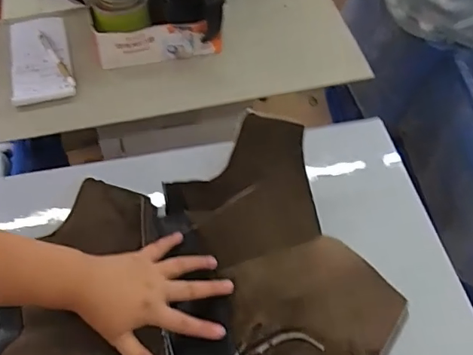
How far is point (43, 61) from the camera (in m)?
0.72
